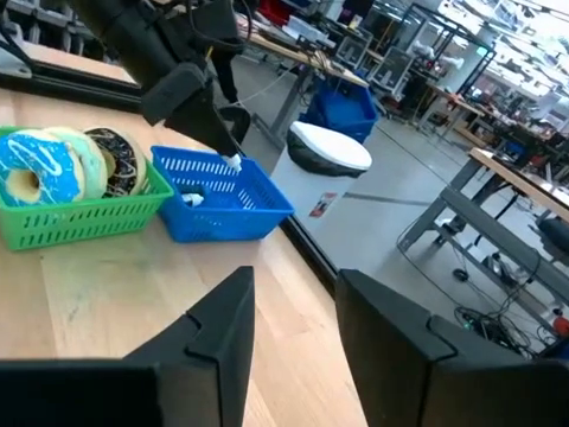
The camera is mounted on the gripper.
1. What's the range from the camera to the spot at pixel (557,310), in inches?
~98.0 inches.
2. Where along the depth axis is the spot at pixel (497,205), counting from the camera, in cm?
~309.9 centimeters.
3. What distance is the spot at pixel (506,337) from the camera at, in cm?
~235.1 centimeters.
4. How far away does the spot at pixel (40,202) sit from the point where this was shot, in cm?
~29.3 centimeters.
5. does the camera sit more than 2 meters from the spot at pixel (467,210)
Yes.
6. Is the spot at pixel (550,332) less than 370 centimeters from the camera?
Yes.
